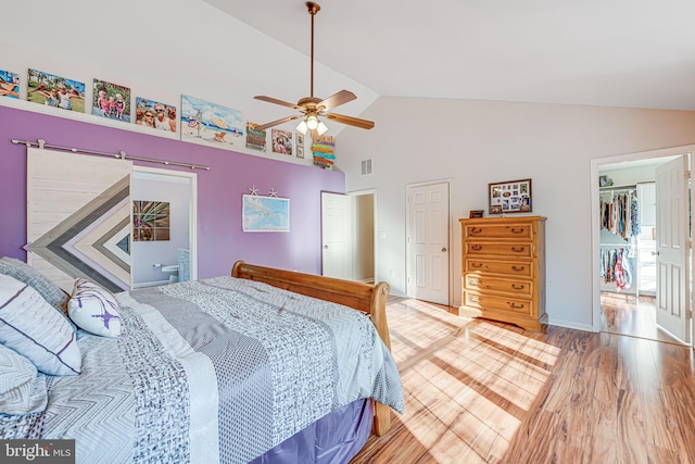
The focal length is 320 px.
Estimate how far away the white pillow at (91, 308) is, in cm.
139.2
